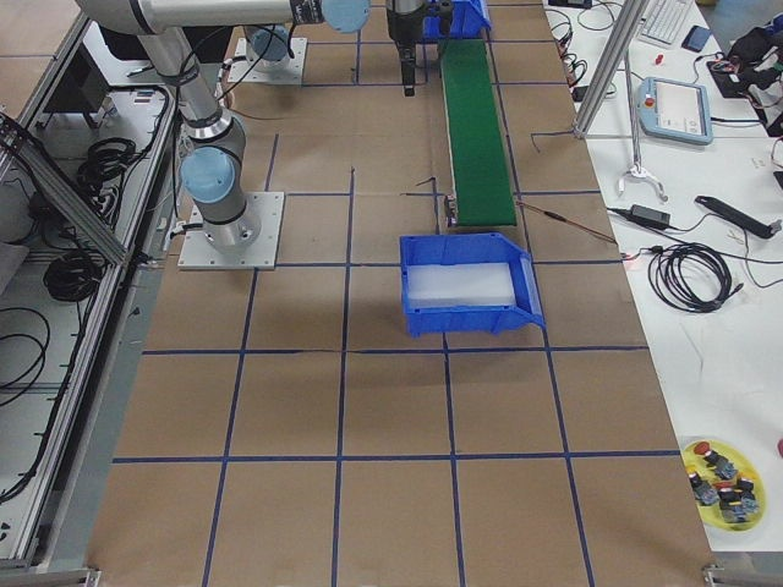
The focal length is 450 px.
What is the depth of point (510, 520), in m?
0.89
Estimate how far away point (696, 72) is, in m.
1.67
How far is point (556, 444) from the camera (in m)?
0.95
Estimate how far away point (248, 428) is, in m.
0.98
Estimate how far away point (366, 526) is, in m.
0.89
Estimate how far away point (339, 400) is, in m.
1.01
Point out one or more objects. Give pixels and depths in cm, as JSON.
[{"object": "white keyboard", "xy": [663, 26], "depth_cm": 177.0}, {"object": "black power adapter", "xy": [657, 218], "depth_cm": 131.2}, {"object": "green conveyor belt", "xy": [481, 176], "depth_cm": 123.6}, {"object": "coiled black cable", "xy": [694, 278], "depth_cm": 123.7}, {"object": "black flat tool", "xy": [749, 223], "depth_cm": 131.9}, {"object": "teach pendant tablet", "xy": [677, 110], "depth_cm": 152.6}]
